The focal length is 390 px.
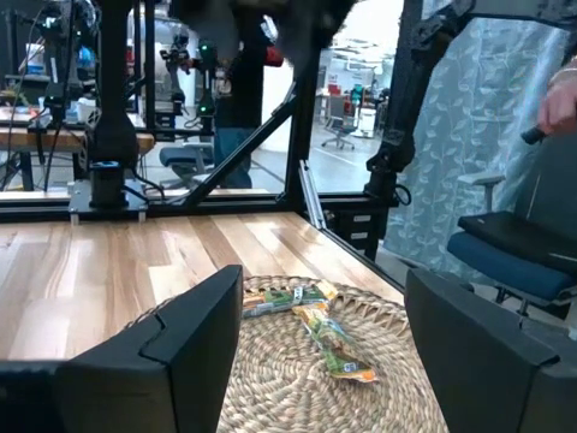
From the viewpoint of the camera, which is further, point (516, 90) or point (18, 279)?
point (516, 90)

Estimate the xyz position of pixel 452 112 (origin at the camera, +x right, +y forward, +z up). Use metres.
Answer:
(1.204, 2.823, 0.762)

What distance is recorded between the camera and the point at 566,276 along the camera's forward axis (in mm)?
1545

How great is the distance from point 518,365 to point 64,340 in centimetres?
43.0

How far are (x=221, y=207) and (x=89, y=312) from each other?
1.335 ft

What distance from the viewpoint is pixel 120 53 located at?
62.3 centimetres

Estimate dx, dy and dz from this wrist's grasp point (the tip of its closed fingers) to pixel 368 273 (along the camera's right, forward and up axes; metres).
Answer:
(0.113, 0.499, -0.070)

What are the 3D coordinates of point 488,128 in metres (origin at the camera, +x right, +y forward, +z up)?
(1.357, 2.598, 0.598)

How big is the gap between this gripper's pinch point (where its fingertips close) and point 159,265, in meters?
0.50

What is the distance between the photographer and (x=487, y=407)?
69 millimetres

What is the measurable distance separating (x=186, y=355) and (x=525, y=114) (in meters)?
2.84

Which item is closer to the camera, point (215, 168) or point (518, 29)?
point (215, 168)

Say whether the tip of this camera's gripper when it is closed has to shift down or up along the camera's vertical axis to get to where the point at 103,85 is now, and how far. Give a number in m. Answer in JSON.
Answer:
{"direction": "up", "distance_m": 0.229}

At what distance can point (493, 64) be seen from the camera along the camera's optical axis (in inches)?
100.77

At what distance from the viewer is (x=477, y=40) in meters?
2.65

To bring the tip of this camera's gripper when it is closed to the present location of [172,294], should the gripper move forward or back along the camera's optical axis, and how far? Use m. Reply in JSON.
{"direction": "forward", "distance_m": 0.385}

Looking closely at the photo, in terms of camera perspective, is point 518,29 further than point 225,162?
Yes

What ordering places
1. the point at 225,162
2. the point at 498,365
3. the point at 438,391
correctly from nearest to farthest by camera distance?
1. the point at 498,365
2. the point at 438,391
3. the point at 225,162

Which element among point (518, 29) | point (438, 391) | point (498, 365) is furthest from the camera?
point (518, 29)

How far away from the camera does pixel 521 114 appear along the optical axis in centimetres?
241.4

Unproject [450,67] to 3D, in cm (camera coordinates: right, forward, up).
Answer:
(119.2, 283.2, 109.3)

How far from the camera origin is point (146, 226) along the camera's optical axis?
70.7 cm

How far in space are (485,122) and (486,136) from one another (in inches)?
3.99

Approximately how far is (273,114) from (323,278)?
0.41 meters

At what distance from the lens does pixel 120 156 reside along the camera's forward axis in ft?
2.24

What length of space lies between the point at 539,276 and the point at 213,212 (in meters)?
1.47

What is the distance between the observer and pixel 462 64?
2.75 m
